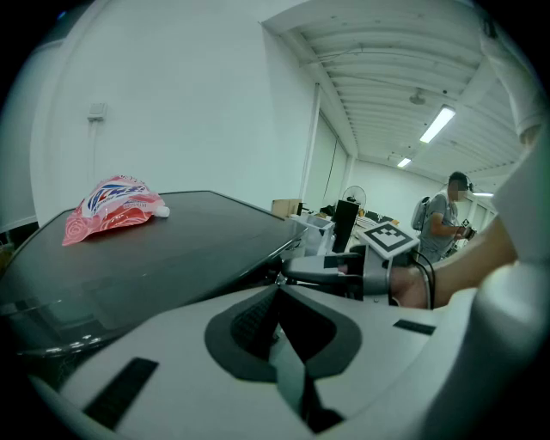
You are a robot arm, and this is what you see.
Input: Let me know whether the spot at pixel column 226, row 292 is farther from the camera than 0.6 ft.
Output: No
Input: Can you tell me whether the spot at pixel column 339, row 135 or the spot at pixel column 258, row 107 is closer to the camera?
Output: The spot at pixel column 258, row 107 sits closer.
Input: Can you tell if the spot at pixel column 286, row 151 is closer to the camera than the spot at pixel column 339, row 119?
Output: Yes
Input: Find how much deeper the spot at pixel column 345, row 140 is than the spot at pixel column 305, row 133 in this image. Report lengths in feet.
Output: I'd say 5.0 ft.
